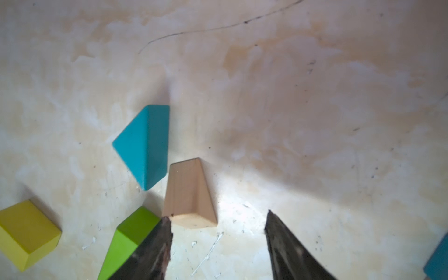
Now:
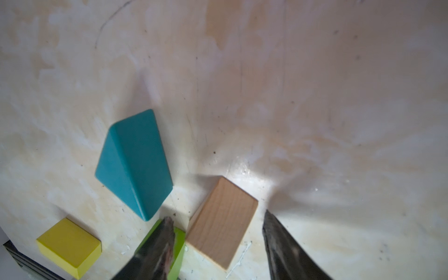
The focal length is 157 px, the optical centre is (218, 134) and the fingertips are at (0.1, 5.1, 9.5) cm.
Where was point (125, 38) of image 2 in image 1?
[165, 53]
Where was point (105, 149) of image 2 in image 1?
[132, 123]
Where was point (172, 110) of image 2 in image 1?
[184, 109]
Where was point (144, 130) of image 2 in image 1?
[162, 119]
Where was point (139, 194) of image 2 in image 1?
[147, 166]
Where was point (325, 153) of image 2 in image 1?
[285, 158]
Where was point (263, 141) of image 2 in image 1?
[246, 143]
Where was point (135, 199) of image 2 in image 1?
[142, 170]
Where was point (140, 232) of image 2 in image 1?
[115, 221]
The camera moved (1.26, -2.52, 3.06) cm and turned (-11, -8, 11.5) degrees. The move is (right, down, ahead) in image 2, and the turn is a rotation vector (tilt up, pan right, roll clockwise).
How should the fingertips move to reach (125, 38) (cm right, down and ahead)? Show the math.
In image 1: (165, 53)
Lens distortion: small
Without the rotation = (165, 53) rotated by (11, 8, -11.5) degrees = (165, 27)
Shift in x = 165 - 125 = 40 px
Pixels from centre = 165 - 218 = -53 px
Depth = (focal length · move right - pixels from centre · move ahead) / shift = (157 · 1.26 - (-53) · 3.06) / 40 = (197.82 - (-162.18)) / 40 = 360 / 40 = 9.0 cm
Right of the camera ≈ -5.4 cm
Down from the camera ≈ -5.2 cm
Offset = (right, down, depth) - fingertips = (-5.4, -5.2, 9.0) - (0.1, 5.1, 9.5) = (-5.5, -10.3, -0.5) cm
Would the fingertips close on that exact spot? no
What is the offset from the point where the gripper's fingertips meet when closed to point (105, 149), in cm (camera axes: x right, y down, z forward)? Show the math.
In image 1: (132, 123)
Lens distortion: small
Without the rotation = (132, 123) rotated by (11, 8, -11.5) degrees = (154, 109)
Shift in x = 154 - 105 = 49 px
Pixels from centre = 154 - 218 = -64 px
Depth = (focal length · move right - pixels from centre · move ahead) / shift = (157 · 1.26 - (-64) · 3.06) / 49 = (197.82 - (-195.84)) / 49 = 393.66 / 49 = 8.0 cm
Right of the camera = (x - centre x) · depth / focal length = (105 - 218) · 8.0 / 157 = -5.8 cm
Down from the camera = (y - centre y) · depth / focal length = (149 - 134) · 8.0 / 157 = 0.8 cm
Offset = (right, down, depth) - fingertips = (-5.8, 0.8, 8.0) - (0.1, 5.1, 9.5) = (-5.9, -4.3, -1.5) cm
Would the fingertips close on that exact spot? no
